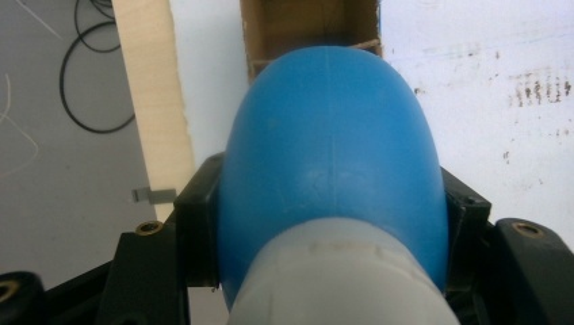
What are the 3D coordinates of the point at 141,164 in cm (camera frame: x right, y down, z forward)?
(-55.6, 0.7, 111.7)

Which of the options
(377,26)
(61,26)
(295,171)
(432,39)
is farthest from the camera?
(61,26)

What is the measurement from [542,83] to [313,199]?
438 mm

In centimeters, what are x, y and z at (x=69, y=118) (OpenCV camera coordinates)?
(-82.4, -16.8, 110.4)

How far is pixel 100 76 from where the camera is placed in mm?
1065

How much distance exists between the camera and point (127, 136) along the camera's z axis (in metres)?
1.101

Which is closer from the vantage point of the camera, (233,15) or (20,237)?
(233,15)

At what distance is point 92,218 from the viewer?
117.6 cm

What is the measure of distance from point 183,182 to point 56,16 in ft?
3.441

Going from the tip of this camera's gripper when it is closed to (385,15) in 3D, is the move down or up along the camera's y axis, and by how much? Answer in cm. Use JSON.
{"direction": "up", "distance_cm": 18.7}

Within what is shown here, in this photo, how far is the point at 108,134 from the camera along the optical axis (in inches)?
43.50

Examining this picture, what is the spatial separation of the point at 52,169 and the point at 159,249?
1409 mm

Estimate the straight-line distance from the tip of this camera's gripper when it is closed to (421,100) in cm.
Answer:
31.6

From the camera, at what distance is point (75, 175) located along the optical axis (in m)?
1.146

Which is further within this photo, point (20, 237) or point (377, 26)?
point (20, 237)

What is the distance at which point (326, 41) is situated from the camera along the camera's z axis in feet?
1.213

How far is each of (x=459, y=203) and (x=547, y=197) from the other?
1.411 ft

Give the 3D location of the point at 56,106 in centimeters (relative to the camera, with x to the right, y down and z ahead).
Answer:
(-87.1, -21.3, 109.8)

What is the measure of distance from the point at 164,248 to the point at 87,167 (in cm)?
130.9

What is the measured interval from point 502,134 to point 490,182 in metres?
0.063

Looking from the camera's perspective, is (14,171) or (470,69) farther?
(14,171)

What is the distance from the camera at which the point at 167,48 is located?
15.74 inches

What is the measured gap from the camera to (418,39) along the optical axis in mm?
359

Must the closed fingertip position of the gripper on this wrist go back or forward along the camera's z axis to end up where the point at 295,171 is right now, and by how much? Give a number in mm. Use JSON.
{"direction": "back", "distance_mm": 47}

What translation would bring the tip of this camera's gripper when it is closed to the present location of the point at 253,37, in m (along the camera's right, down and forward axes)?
(-0.038, -0.115, 0.137)

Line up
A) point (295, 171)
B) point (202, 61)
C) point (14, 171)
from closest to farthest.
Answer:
point (295, 171)
point (202, 61)
point (14, 171)

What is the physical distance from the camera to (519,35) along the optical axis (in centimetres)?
35.1
